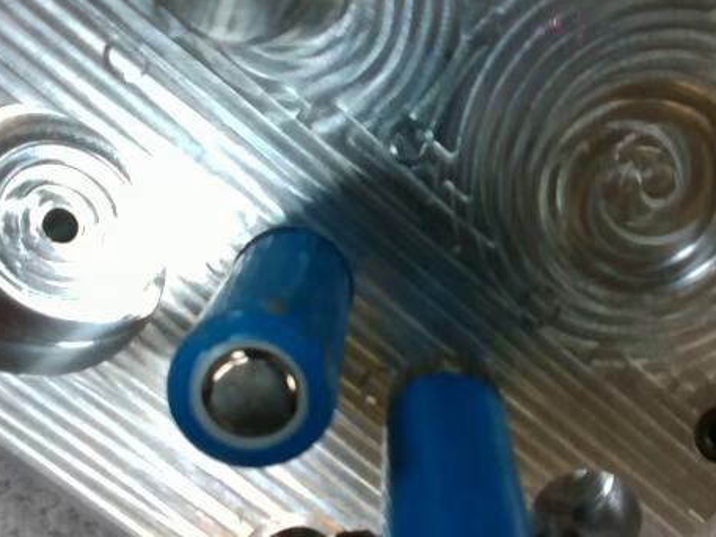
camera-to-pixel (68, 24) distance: 134mm
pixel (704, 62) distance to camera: 132mm
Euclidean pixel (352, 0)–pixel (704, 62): 49mm
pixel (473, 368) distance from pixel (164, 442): 50mm
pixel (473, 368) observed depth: 147mm
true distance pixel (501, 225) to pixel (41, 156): 67mm
